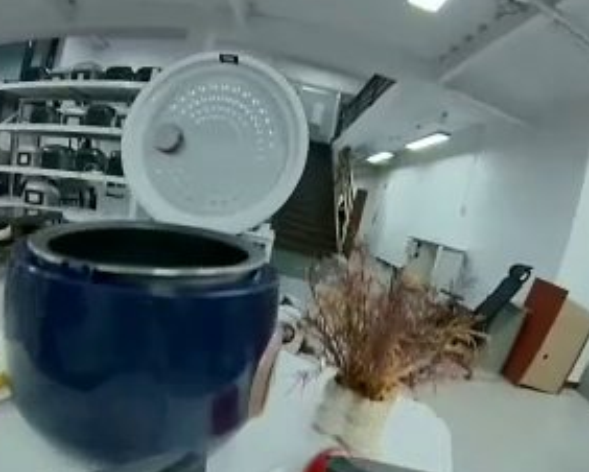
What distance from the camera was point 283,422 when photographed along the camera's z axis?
14.66 inches

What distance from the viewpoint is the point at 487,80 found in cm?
295.9

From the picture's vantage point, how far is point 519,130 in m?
3.359

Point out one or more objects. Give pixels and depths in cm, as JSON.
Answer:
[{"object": "dried plant", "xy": [387, 328], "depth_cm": 30.7}]

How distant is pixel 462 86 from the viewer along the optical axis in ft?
10.198

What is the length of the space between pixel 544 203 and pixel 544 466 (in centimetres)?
247.2

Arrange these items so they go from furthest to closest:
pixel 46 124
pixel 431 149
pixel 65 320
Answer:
pixel 431 149
pixel 46 124
pixel 65 320

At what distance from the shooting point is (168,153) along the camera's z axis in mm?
444

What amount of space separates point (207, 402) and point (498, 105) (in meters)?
4.052

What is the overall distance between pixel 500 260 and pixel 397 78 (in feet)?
7.237

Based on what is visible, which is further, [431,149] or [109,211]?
[431,149]

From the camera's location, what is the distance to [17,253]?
0.208 meters

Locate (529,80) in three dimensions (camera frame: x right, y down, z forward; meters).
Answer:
(2.239, -1.585, 2.651)

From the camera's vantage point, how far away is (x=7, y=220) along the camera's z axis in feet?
6.502

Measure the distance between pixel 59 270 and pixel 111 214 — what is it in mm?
2879

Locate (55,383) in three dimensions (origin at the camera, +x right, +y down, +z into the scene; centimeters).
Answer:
(-17.9, 10.2, 17.9)

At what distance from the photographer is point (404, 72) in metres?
3.088

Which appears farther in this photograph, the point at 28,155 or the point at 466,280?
the point at 466,280
